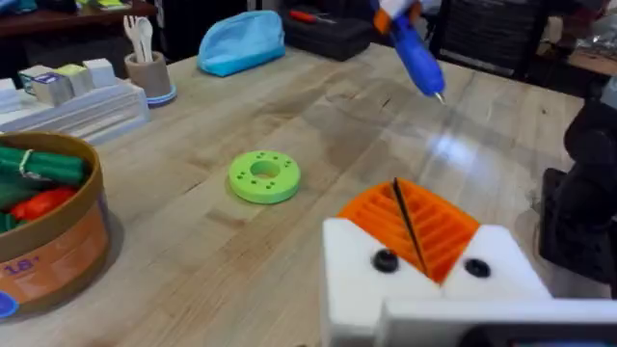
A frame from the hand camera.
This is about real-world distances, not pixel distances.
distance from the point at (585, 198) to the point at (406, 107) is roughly 13 inches
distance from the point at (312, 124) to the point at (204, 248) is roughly 12 inches
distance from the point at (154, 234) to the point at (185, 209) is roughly 2 inches
